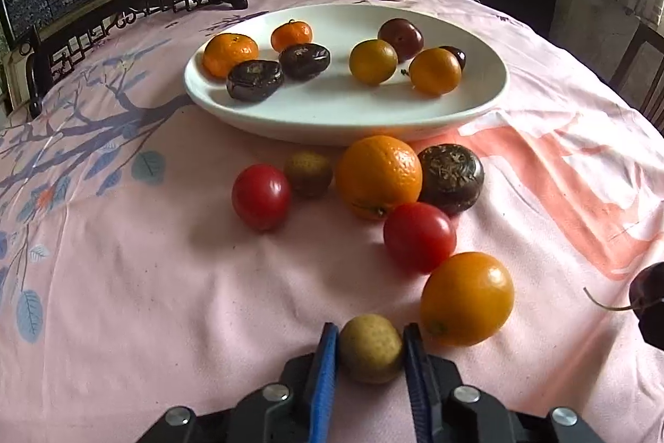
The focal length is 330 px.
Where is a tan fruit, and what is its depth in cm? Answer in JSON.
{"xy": [308, 172], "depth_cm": 15.6}
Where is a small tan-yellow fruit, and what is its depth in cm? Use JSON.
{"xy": [371, 349], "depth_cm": 10.6}
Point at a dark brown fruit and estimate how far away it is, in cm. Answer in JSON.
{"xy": [450, 178], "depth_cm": 15.5}
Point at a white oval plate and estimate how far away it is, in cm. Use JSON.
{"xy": [316, 111], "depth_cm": 20.3}
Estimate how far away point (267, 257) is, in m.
0.147
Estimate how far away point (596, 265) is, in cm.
15.6
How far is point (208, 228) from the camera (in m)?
0.154
